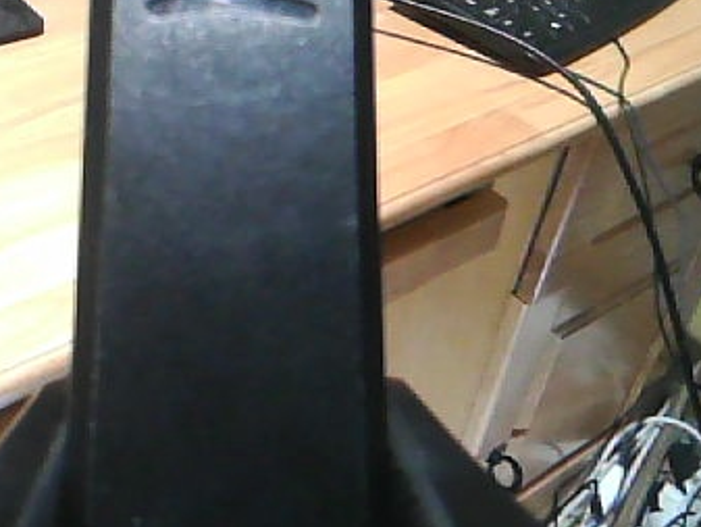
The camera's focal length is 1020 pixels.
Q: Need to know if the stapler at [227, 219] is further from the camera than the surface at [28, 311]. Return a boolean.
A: False
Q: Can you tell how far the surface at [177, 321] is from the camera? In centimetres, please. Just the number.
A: 10.2
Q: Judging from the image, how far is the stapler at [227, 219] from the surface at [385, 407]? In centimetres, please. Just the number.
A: 2.5
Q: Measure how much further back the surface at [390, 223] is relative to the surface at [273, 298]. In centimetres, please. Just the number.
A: 58.5
